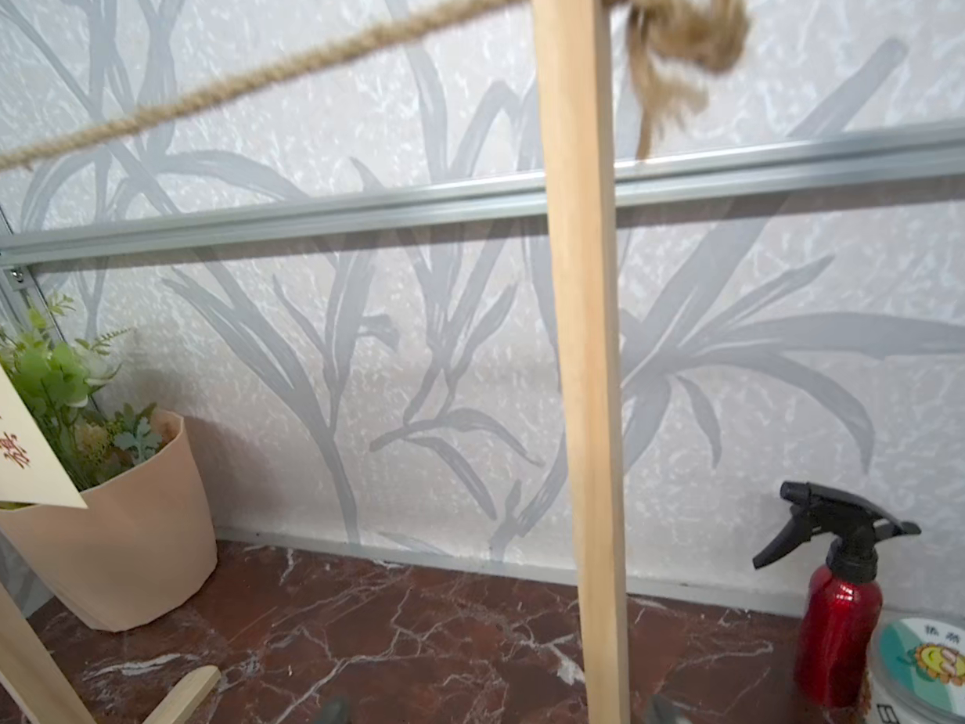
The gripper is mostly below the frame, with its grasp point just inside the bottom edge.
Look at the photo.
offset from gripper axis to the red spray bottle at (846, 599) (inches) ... 10.2 right; 7.9 down
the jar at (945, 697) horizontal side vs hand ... right
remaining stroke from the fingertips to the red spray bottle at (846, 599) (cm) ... 23.3
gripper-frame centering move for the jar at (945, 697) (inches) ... 11.4 right; 8.4 down
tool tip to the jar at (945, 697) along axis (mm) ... 168
